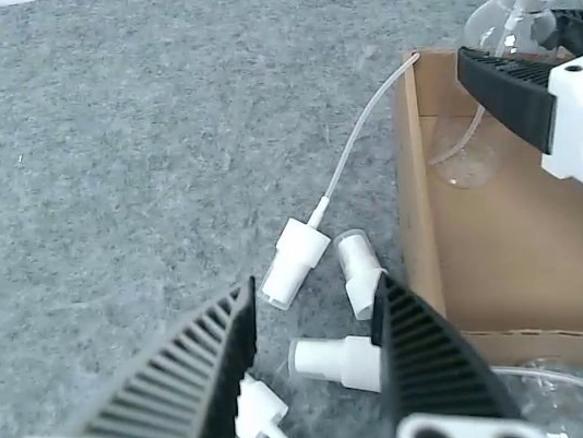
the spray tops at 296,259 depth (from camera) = 0.243 m
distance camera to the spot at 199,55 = 0.377 m
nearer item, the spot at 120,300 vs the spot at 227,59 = the spot at 120,300
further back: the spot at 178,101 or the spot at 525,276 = the spot at 178,101
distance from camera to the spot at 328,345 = 0.225 m
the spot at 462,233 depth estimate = 0.274 m
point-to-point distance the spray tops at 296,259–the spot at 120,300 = 0.095 m
